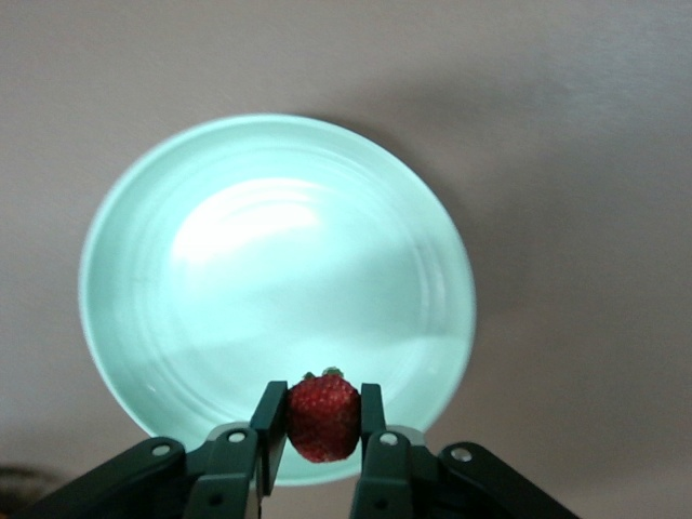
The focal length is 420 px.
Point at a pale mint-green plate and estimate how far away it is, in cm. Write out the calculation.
Location: (267, 248)
Edge pixels: (79, 294), (469, 261)
Apparent size = sqrt((469 - 79)^2 + (294 - 261)^2) = 391 px
True size: about 19.4 cm
Distance = focal length * true size / apparent size = 420 * 19.4 / 391 = 20.8 cm
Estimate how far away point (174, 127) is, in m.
0.213
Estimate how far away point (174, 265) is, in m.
0.225
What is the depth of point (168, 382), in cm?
23.5
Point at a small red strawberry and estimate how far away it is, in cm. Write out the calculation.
Location: (322, 415)
Edge pixels: (323, 372), (323, 462)
Apparent size = 462 - 372 = 90 px
True size: about 3.0 cm
Distance = focal length * true size / apparent size = 420 * 3.0 / 90 = 14.0 cm
